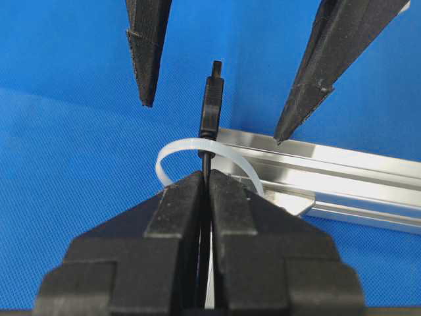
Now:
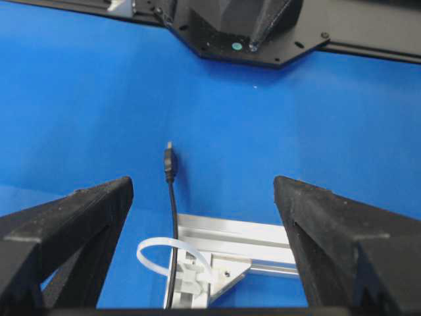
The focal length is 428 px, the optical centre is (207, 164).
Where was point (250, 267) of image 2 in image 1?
[312, 206]
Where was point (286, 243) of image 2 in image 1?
[367, 175]
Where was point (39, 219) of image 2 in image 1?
on the gripper
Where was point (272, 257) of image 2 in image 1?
[346, 193]
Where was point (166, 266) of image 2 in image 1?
hidden
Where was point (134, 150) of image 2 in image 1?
hidden
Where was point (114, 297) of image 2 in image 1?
hidden
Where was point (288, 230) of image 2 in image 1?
on the gripper
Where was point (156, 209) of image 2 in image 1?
[180, 125]
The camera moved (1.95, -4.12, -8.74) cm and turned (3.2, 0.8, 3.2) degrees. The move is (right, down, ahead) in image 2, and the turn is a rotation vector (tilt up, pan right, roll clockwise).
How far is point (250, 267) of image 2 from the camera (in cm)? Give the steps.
Same point in image 1: (312, 206)
Lens distortion: small
Without the rotation = (312, 206) rotated by (-3.2, -0.8, -3.2) degrees = (309, 224)
Shift in x = 309 - 250 = 59 px
Pixels from centre = 309 - 207 = 102 px
Depth = (focal length × move right - pixels from centre × move ahead) / shift = (428 × 1.95 - 102 × (-8.74)) / 59 = (834.6 - (-891.48)) / 59 = 1726.08 / 59 = 29.3 cm
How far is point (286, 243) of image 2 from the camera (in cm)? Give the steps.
Same point in image 1: (367, 175)
Lens distortion: small
Without the rotation = (367, 175) rotated by (-3.2, -0.8, -3.2) degrees = (362, 190)
Shift in x = 362 - 286 = 76 px
Pixels from centre = 362 - 207 = 155 px
Depth = (focal length × move right - pixels from centre × move ahead) / shift = (428 × 1.95 - 155 × (-8.74)) / 76 = (834.6 - (-1354.7)) / 76 = 2189.3 / 76 = 28.8 cm
